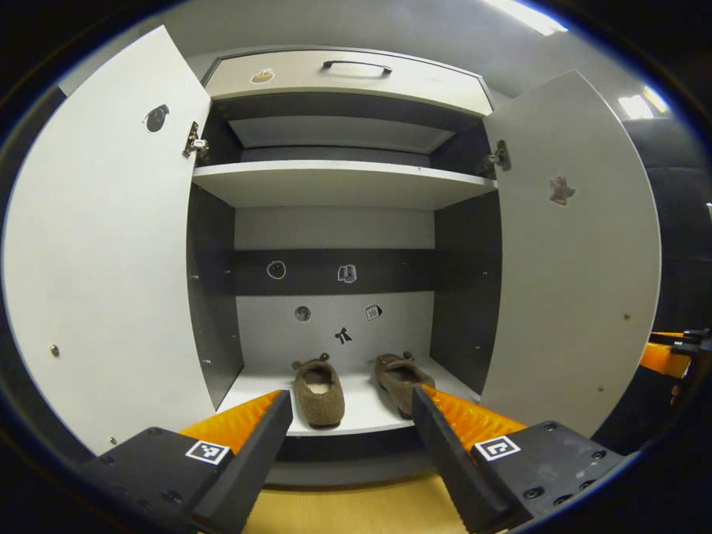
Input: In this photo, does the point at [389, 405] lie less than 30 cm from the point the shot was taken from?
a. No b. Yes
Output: a. No
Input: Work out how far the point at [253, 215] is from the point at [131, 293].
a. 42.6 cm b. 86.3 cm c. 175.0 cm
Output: a. 42.6 cm
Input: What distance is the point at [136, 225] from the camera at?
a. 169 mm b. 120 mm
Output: a. 169 mm
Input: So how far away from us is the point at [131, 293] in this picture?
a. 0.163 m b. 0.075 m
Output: a. 0.163 m
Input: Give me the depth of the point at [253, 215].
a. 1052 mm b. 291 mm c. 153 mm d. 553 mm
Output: d. 553 mm
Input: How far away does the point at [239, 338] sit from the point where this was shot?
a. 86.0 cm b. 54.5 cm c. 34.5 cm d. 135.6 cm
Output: b. 54.5 cm
